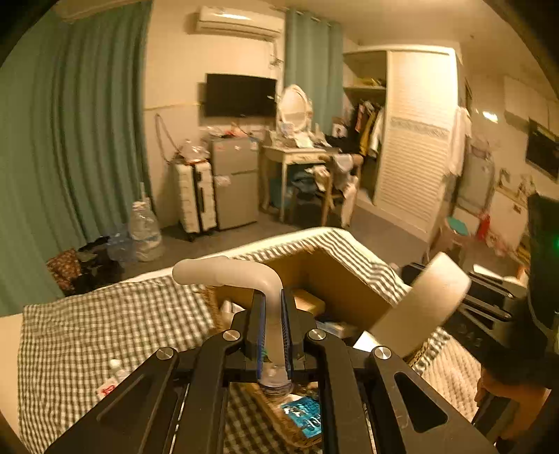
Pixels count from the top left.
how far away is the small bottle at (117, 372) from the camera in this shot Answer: 26.9 centimeters
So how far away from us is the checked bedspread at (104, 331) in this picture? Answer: 33.4 centimeters
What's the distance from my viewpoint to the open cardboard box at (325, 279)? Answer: 40.0 centimeters
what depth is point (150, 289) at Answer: 44.5 centimeters
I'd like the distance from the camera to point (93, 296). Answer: 38.0 centimeters
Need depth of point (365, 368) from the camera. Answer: 6.1 centimeters
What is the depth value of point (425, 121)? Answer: 143.4 centimeters
